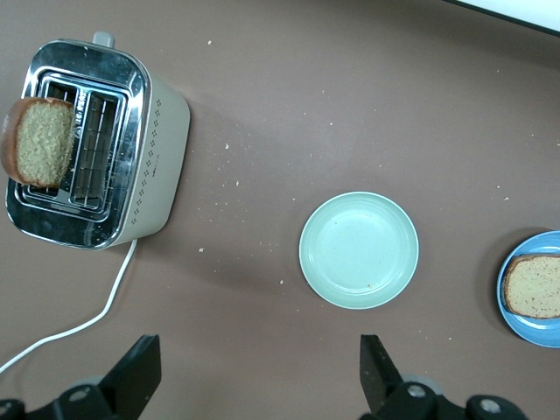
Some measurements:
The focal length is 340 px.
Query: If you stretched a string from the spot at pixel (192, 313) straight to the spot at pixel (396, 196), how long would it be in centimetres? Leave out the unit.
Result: 41.3
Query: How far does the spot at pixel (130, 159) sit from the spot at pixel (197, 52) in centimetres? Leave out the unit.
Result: 27.1
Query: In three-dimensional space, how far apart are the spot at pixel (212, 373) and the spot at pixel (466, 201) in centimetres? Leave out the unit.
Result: 54.2
